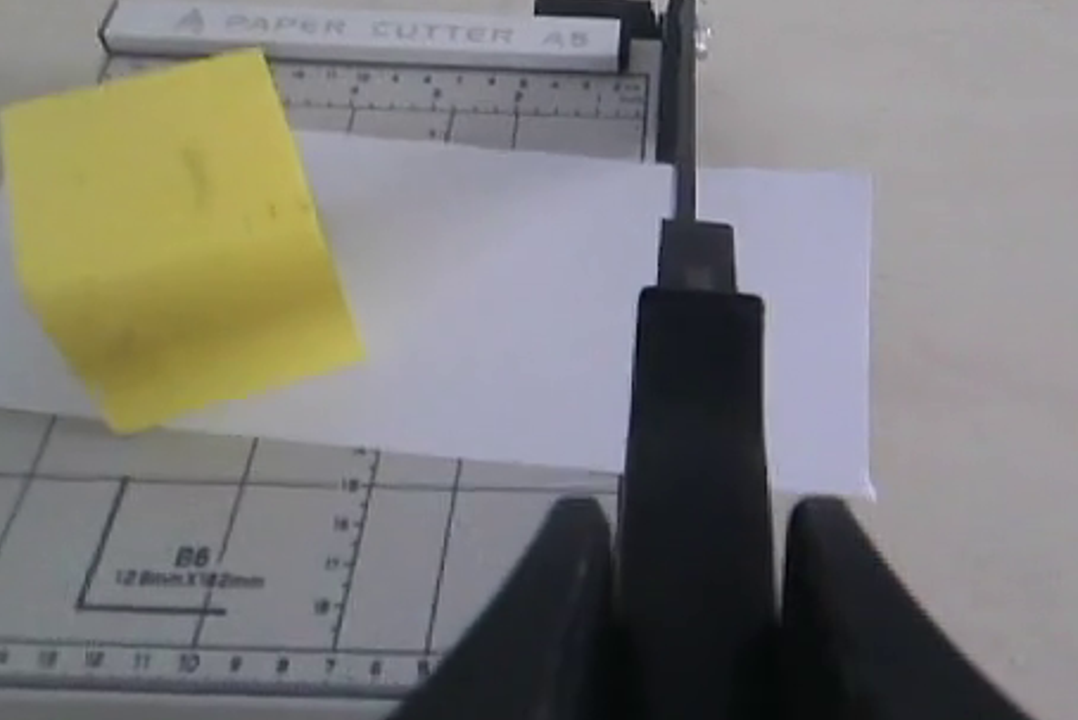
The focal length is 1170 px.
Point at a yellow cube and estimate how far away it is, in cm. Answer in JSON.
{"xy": [176, 274], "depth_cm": 25.7}
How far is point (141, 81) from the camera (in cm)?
28.6
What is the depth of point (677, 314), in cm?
14.5
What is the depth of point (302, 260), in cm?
26.9
